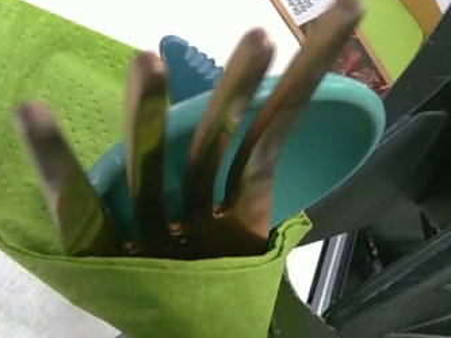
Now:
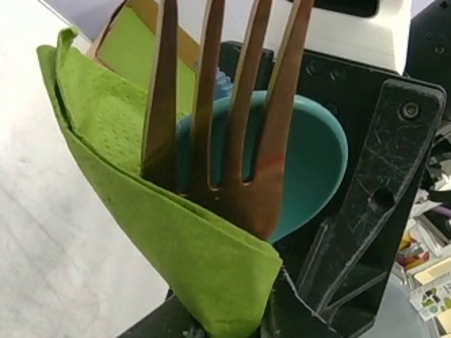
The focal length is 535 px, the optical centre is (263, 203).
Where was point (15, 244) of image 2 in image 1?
hidden
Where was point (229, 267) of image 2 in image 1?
moved
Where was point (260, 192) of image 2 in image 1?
moved
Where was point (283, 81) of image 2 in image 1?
moved
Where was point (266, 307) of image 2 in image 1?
on the gripper
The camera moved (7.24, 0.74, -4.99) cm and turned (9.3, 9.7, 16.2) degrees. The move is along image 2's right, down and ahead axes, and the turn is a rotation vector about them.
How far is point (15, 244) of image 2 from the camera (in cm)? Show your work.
In image 1: hidden, so can't triangulate
Depth by eye ≈ 39.1 cm
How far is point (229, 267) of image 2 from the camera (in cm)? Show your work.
In image 1: it moved, so can't triangulate
Depth by eye ≈ 9.9 cm
